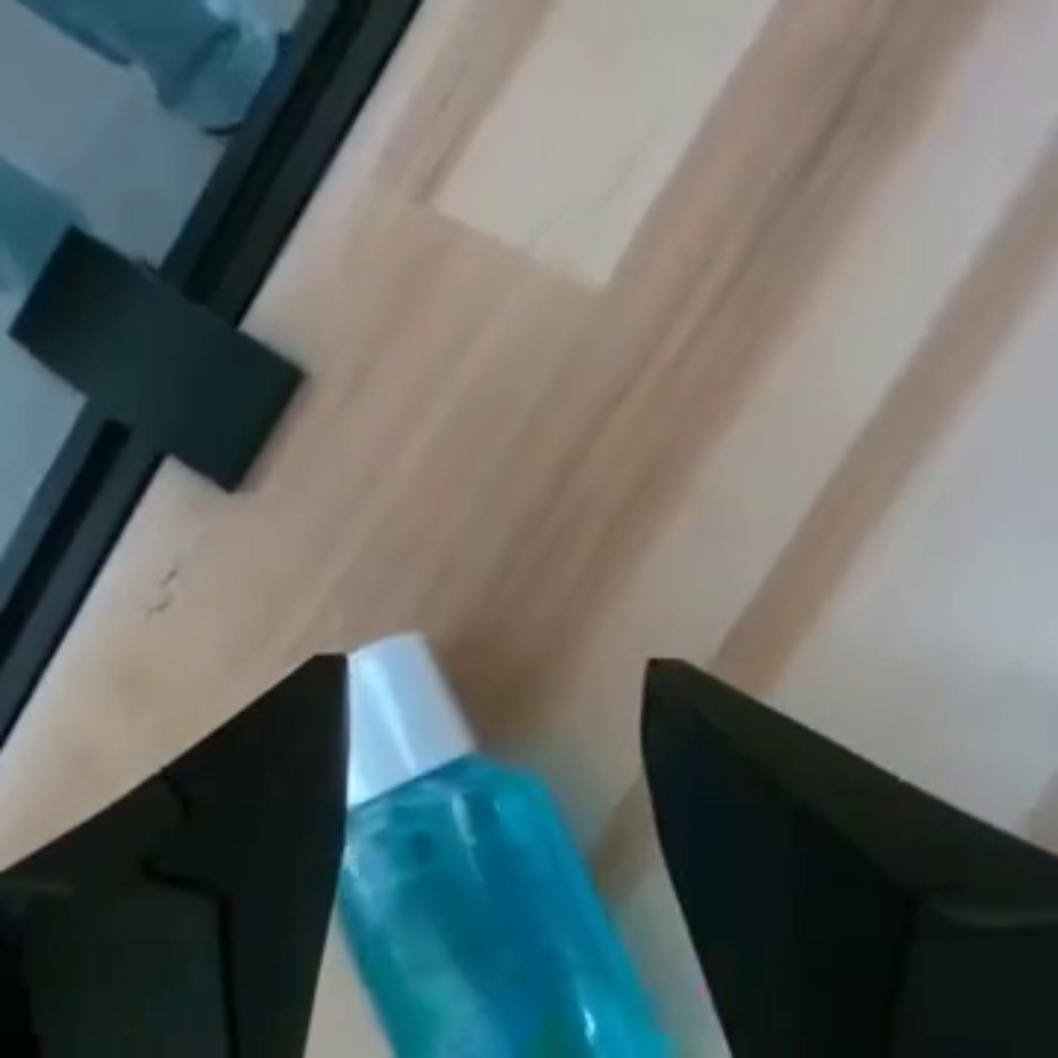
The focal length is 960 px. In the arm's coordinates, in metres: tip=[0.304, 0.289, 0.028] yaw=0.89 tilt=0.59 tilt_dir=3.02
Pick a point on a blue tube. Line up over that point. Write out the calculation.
Blue tube: pixel (465, 883)
Going straight down, the gripper lands at: (560, 684)
Gap right in the picture ≈ -0.008 m
Gap up in the picture ≈ -0.025 m
Picture right, in the arm's axes = (cos(yaw), sin(yaw)) = (cos(0.89), sin(0.89)) = (0.629, 0.777)
Picture up, in the arm's axes = (-sin(yaw), cos(yaw)) = (-0.777, 0.629)
Move = gap right × picture right + gap up × picture up = -0.008 × (0.629, 0.777) + (-0.025) × (-0.777, 0.629) = (0.014, -0.022) m
Goal = tip + move = (0.304, 0.289) + (0.014, -0.022) = (0.318, 0.267) m
Distance to move = √(0.014² + (-0.022)²) = 0.026 m
Lined up to begin with (within 0.02 m)? 0.026 ≥ 0.02, so no
